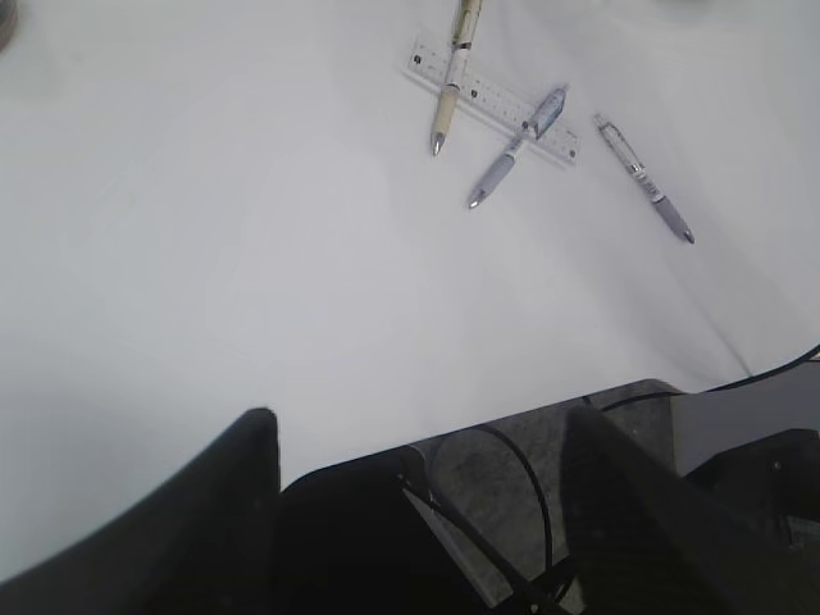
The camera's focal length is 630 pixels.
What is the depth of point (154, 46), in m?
0.382
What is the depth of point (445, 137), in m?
0.473
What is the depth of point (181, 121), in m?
0.385
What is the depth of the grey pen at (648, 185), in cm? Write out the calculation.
Real size ≈ 15.2 cm
Endpoints: (596, 114), (691, 243)
Size in the image = √((691 − 596)² + (243 − 114)²) = 160 px
Depth = focal length × real size / size in the image = 630 × 15.2 / 160 = 59.9 cm
